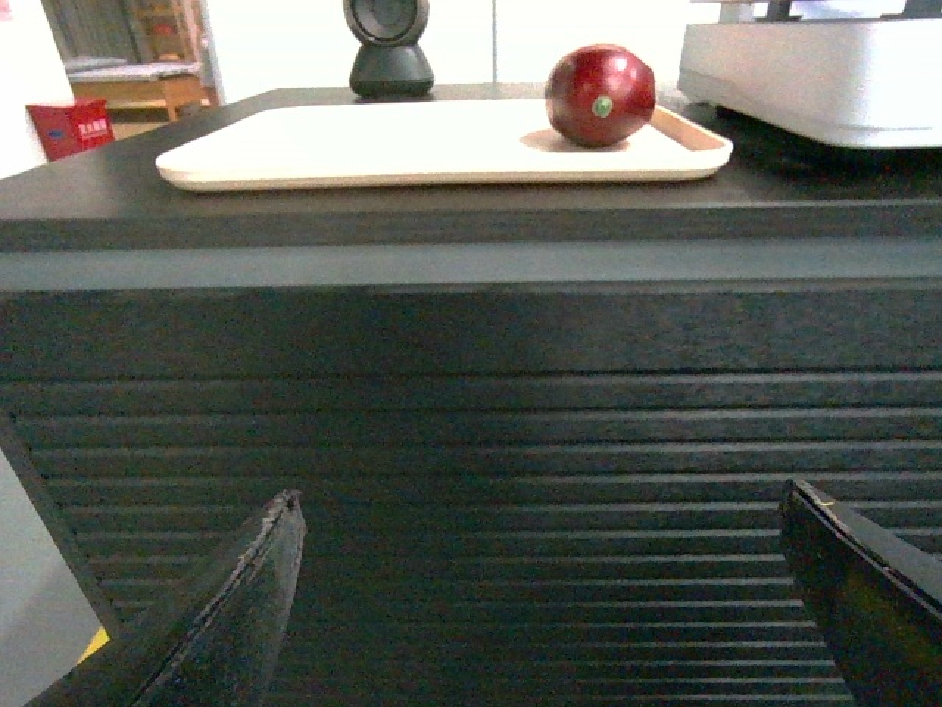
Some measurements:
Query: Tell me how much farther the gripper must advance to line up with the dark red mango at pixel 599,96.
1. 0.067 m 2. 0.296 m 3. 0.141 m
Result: 2. 0.296 m
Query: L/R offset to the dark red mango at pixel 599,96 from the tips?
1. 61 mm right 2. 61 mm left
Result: 1. 61 mm right
